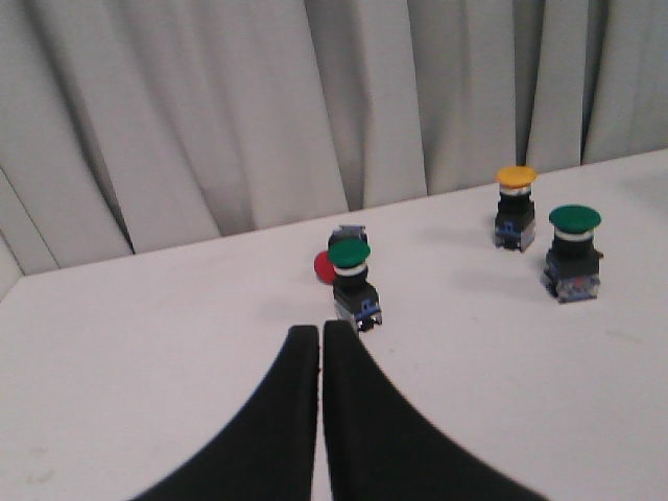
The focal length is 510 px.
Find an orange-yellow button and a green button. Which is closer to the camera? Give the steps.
Orange-yellow button: pixel (516, 176), depth ~ 49.3 cm
Green button: pixel (569, 218), depth ~ 41.3 cm
Depths: 41.3 < 49.3
Answer: green button
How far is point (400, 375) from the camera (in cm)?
39.9
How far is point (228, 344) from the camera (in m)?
0.470
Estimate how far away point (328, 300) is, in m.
0.501
